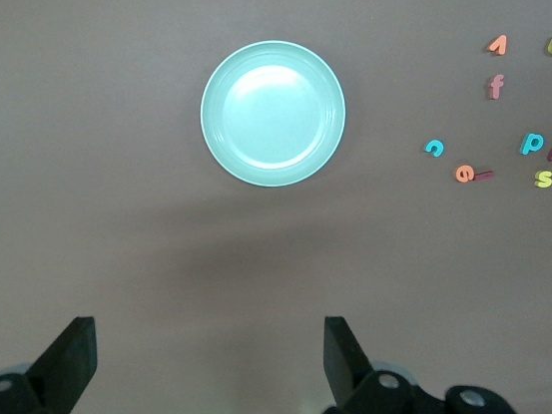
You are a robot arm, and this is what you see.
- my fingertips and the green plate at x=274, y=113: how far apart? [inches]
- 16.4 in
